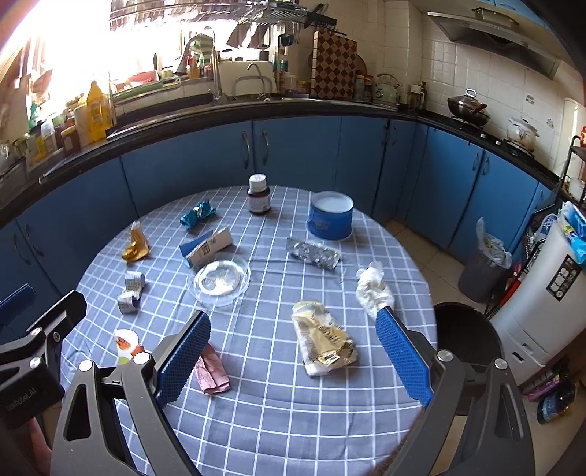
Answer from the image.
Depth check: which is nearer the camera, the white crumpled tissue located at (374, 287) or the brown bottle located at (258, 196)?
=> The white crumpled tissue.
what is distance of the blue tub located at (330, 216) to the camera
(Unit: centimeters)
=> Roughly 34.6 cm.
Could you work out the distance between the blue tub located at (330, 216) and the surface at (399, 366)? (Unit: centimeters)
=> Roughly 28.3 cm.
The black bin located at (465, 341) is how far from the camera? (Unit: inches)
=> Roughly 13.6 in.
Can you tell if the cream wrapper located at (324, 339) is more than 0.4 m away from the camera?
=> No.
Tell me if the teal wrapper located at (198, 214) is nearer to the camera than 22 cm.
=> No.
